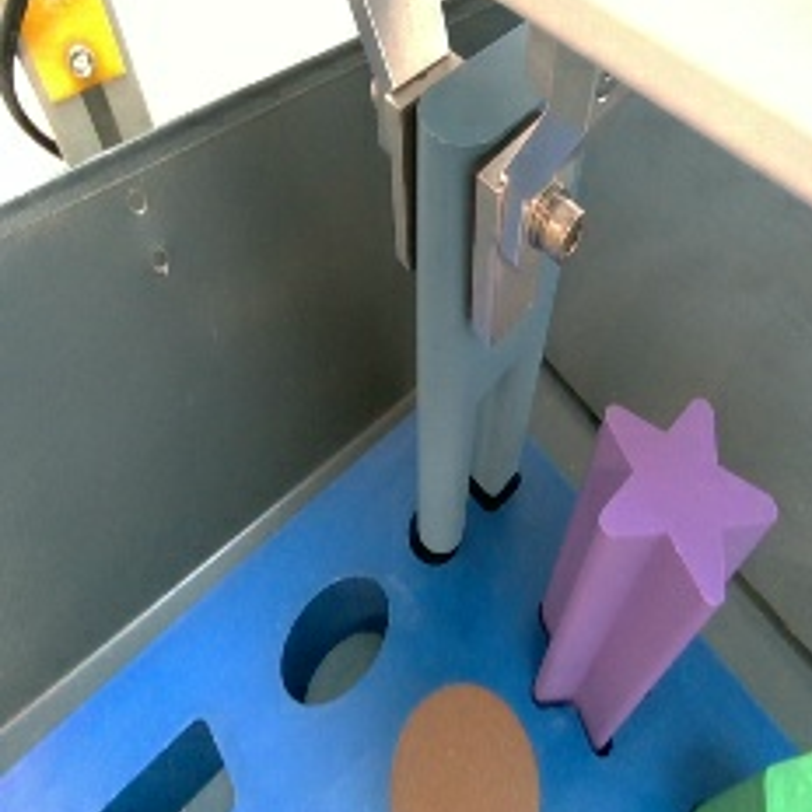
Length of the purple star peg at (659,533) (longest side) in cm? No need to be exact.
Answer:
10 centimeters
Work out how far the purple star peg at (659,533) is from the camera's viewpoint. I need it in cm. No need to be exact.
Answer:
13 centimeters
